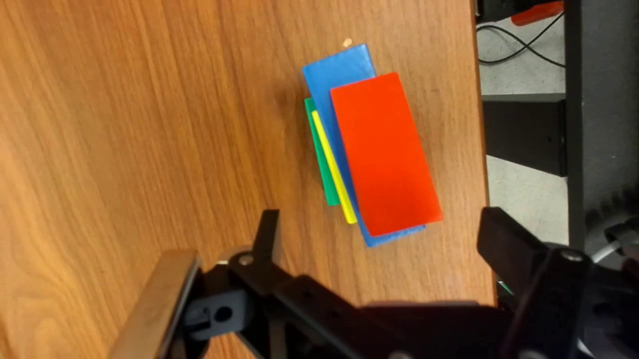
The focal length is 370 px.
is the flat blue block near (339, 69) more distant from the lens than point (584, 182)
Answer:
No.
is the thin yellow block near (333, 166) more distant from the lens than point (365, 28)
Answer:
No.
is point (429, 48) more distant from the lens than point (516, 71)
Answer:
No.
